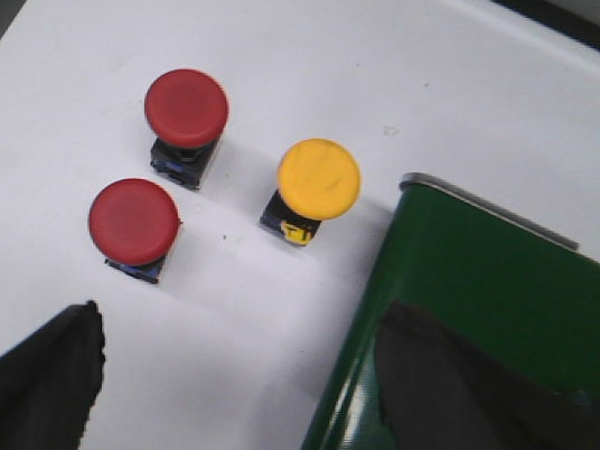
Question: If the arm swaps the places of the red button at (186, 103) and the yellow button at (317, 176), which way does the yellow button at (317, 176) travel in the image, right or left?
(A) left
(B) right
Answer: A

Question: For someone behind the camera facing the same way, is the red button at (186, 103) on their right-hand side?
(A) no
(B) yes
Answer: A

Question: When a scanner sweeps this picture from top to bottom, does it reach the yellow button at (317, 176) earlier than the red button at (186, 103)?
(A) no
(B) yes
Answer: A

